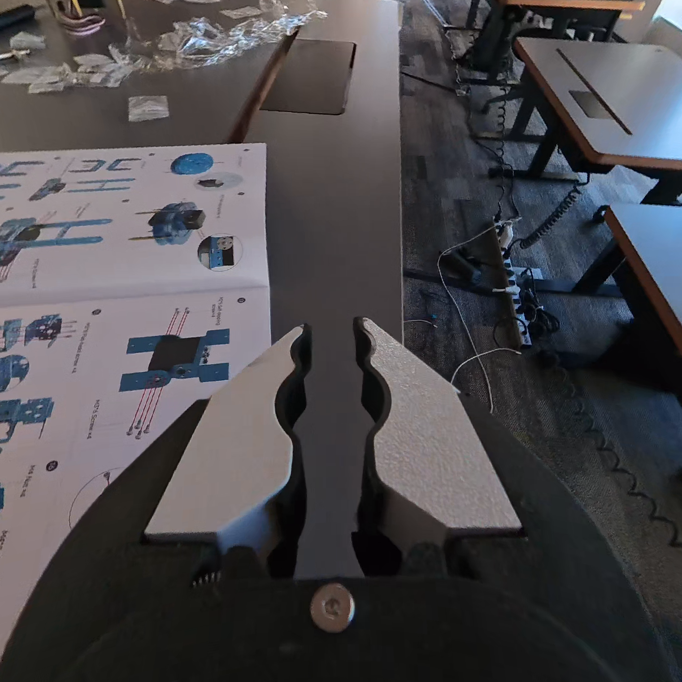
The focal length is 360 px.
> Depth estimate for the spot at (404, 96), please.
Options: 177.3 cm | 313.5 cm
313.5 cm
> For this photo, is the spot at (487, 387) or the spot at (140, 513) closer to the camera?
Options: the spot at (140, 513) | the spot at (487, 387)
the spot at (140, 513)
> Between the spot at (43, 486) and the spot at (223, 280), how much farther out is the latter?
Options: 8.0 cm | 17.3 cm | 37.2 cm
8.0 cm
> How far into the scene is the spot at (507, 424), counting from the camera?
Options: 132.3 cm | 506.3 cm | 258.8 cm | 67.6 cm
132.3 cm
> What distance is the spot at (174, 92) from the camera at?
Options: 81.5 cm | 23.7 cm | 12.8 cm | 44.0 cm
44.0 cm
